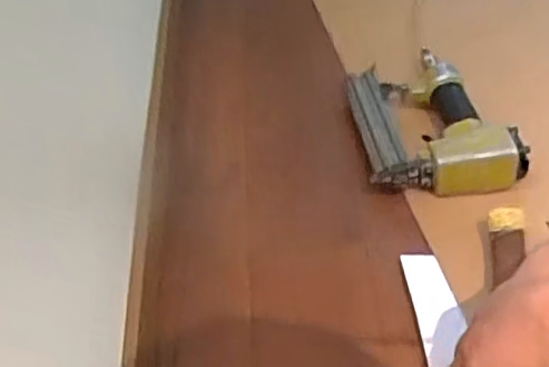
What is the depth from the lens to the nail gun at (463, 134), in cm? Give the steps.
Opposite edges: (356, 128), (518, 130)
Actual size across the view ≈ 19.3 cm
Size in pixels = √((518 − 356)² + (130 − 128)²) = 162 px
Focal length ≈ 680 px
Distance = focal length × actual size ÷ size in pixels = 680 × 19.3 ÷ 162 = 81.0 cm
